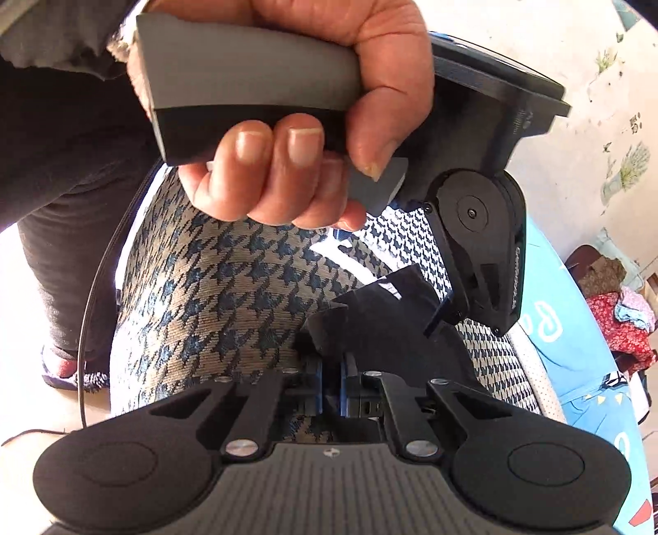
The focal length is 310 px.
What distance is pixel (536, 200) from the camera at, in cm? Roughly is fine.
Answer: 106 cm.
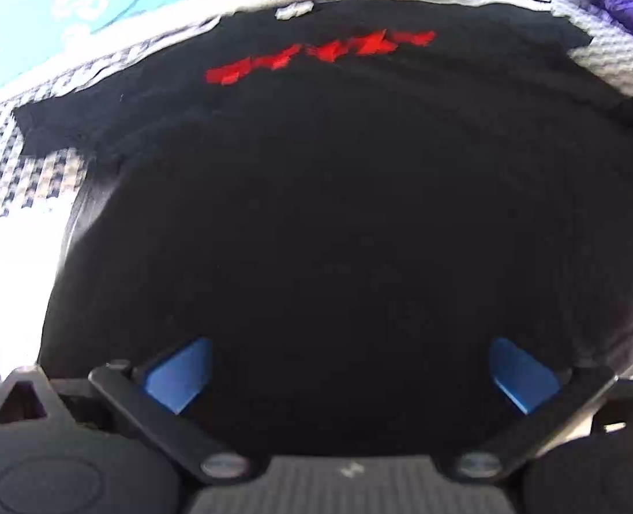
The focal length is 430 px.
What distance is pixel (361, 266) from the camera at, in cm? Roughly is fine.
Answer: 20 cm.
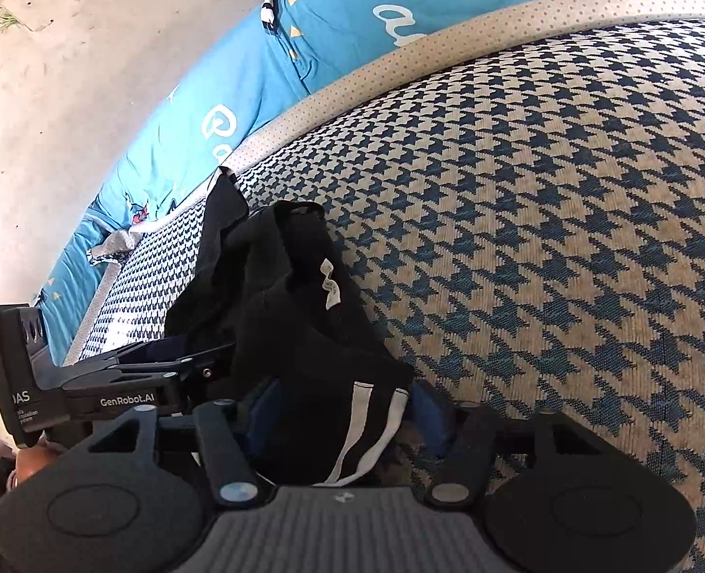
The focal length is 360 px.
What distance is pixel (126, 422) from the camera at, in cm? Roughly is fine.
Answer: 7 cm.
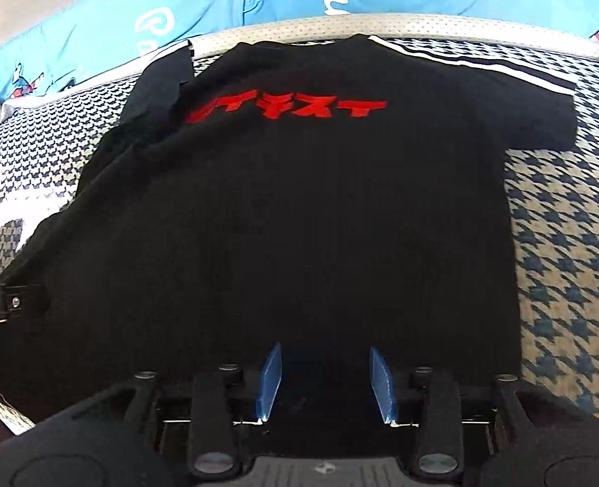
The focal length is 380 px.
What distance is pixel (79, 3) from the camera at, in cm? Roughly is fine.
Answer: 55 cm.
